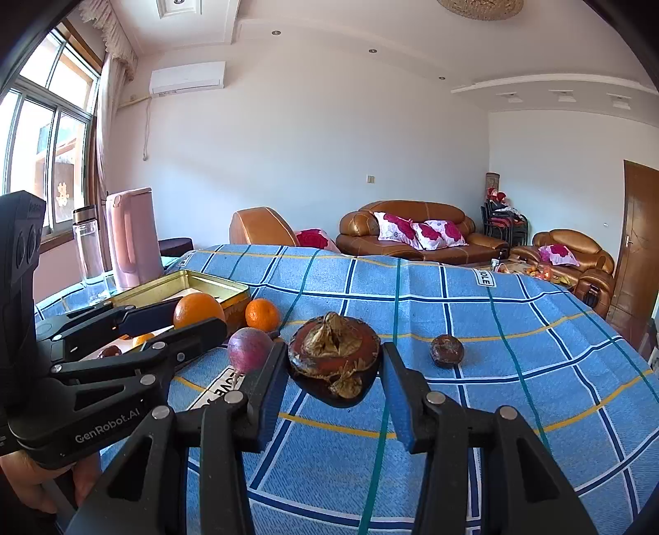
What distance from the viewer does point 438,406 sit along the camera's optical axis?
68 mm

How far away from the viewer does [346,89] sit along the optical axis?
7.676 ft

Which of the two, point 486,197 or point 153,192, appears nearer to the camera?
point 153,192

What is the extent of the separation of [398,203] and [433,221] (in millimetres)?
483

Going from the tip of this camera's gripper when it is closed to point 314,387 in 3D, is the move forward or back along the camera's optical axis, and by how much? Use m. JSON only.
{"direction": "back", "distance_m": 0.031}

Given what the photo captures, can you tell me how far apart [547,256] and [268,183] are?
3.369m

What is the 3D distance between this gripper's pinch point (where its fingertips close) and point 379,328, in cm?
22.0

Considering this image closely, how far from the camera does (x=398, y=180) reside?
299.3cm

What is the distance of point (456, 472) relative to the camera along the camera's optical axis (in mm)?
42

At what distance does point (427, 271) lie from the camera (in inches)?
15.98

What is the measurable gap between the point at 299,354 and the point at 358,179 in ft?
9.817

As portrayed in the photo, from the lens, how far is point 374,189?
291.1 cm

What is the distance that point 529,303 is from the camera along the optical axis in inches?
12.54

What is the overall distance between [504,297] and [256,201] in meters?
2.523

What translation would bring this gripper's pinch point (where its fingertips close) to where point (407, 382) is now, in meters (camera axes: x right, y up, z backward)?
(0.026, 0.001, 0.046)

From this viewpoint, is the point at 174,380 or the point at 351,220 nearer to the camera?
the point at 174,380

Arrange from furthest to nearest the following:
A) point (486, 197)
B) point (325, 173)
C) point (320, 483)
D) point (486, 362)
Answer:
1. point (486, 197)
2. point (325, 173)
3. point (486, 362)
4. point (320, 483)

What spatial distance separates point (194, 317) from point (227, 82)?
2885 millimetres

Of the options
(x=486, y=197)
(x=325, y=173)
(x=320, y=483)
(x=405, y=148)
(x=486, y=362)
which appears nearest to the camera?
(x=320, y=483)

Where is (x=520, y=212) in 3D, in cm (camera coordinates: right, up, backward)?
(308.0, 116.3, -318.6)

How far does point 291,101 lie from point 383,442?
116.08 inches

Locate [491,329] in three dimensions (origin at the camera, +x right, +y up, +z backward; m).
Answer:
(0.223, -0.064, -0.300)

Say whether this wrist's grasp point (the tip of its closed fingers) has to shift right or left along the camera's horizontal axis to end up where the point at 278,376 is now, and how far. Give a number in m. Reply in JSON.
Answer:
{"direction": "left", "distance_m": 0.022}

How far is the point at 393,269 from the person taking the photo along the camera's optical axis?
0.421m

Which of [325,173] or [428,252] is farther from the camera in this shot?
[325,173]

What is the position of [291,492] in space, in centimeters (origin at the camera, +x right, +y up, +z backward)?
(-2.8, -14.2, -12.7)

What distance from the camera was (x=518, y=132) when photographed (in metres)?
2.804
